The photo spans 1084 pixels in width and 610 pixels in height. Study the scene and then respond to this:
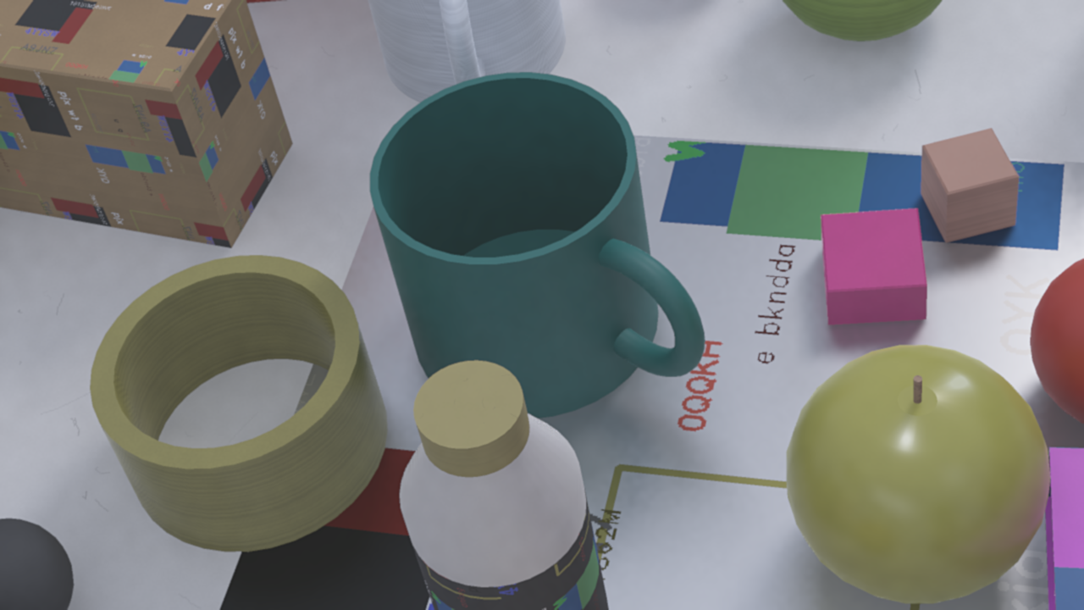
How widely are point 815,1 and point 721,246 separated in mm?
107

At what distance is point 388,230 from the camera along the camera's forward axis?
2.035 ft

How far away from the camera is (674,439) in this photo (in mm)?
650

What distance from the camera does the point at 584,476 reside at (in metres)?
0.64

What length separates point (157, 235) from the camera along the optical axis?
74.8 centimetres

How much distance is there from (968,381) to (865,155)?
7.19 inches

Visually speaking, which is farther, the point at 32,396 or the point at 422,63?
the point at 422,63

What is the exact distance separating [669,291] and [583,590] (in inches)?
4.12

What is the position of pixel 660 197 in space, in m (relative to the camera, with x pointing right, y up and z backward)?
(0.045, 0.041, -0.725)

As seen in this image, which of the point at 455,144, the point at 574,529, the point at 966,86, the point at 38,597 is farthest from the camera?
the point at 966,86

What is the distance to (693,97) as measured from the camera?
2.492 ft

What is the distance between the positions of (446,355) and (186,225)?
0.14 meters

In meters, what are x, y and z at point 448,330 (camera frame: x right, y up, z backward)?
(-0.031, -0.009, -0.638)

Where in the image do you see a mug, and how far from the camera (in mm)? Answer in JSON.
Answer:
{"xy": [519, 198], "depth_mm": 704}

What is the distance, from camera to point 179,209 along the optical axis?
730 millimetres

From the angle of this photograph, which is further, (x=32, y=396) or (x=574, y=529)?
(x=32, y=396)

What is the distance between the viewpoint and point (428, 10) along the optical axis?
0.73 meters

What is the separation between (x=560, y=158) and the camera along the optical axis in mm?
685
